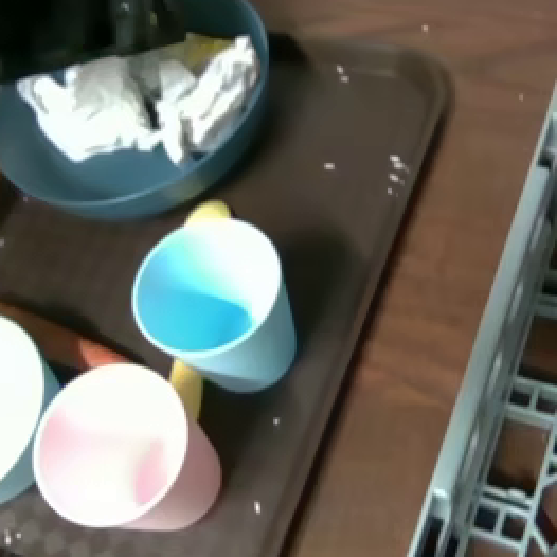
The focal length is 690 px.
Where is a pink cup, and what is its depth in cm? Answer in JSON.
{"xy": [123, 454], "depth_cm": 37.8}
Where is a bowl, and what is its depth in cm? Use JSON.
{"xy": [130, 198], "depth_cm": 43.1}
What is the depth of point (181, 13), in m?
0.495
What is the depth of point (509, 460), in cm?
35.7
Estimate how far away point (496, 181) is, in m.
0.430
